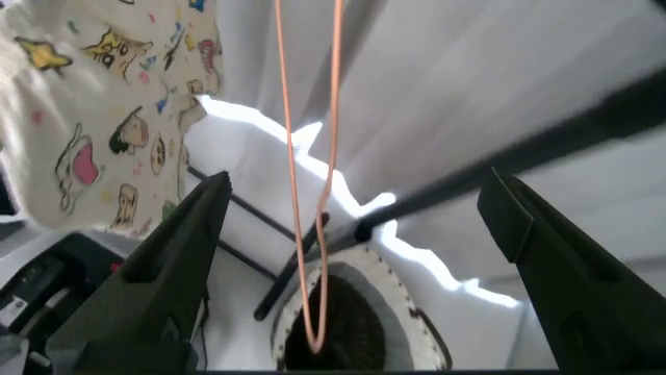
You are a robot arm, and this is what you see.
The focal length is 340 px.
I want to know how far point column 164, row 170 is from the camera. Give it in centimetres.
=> 42.6 centimetres.
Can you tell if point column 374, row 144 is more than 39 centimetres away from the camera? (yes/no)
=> Yes.
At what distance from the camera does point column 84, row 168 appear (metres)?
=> 0.248 metres.
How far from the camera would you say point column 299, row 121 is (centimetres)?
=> 105.6 centimetres.
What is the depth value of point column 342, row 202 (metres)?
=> 1.144 metres.
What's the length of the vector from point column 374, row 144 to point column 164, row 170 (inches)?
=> 22.9 inches.
